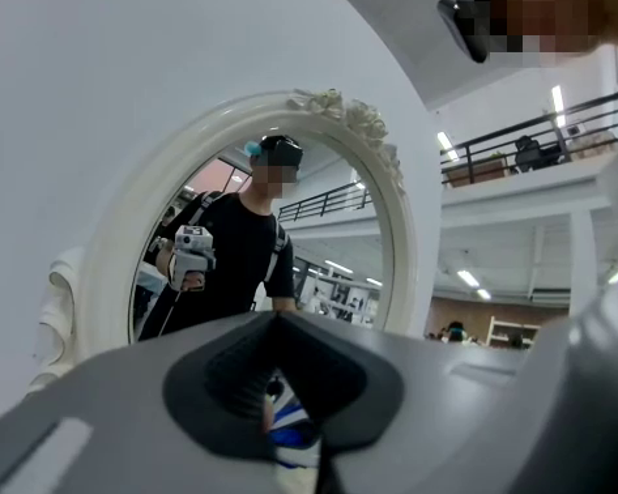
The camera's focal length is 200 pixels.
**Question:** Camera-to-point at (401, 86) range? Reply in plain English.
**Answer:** The depth is 574mm.

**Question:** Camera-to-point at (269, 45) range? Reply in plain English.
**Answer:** The depth is 236mm.

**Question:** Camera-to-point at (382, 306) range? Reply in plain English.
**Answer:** The depth is 442mm.

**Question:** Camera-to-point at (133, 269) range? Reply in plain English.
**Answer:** The depth is 167mm.

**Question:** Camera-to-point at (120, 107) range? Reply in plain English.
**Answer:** The depth is 125mm.

